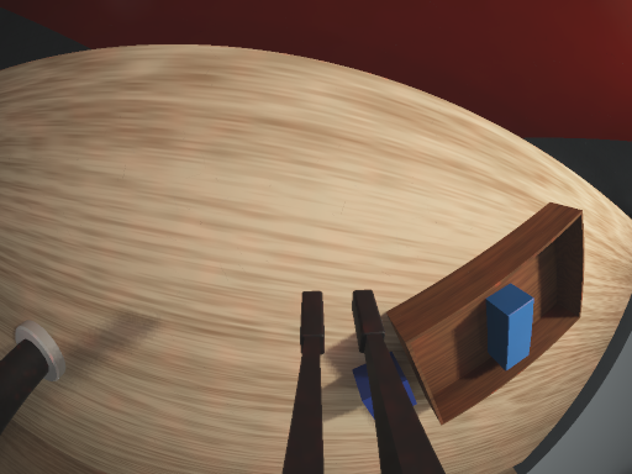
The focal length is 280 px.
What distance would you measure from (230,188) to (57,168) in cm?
18.4

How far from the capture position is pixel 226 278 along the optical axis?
0.721 feet

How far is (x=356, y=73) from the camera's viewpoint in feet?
0.612

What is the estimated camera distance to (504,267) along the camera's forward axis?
0.668 ft

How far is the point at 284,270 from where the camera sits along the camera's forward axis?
223 mm

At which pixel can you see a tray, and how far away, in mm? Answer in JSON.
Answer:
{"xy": [465, 336], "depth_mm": 263}

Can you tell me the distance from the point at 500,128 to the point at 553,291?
23.4 centimetres

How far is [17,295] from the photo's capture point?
199mm

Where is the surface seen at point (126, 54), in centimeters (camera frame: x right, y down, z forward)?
(-16.0, -15.4, 15.9)

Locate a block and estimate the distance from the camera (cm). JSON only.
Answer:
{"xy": [509, 325], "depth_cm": 21.6}

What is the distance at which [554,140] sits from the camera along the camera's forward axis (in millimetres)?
973

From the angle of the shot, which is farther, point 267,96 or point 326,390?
point 326,390

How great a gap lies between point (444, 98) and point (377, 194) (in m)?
0.748

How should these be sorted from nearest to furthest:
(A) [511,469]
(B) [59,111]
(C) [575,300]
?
(B) [59,111], (C) [575,300], (A) [511,469]

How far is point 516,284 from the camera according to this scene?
253mm

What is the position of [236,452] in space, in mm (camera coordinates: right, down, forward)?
(-109, 295, 288)

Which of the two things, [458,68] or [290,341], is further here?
[458,68]

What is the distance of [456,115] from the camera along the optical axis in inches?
7.95

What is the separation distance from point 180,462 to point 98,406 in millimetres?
153
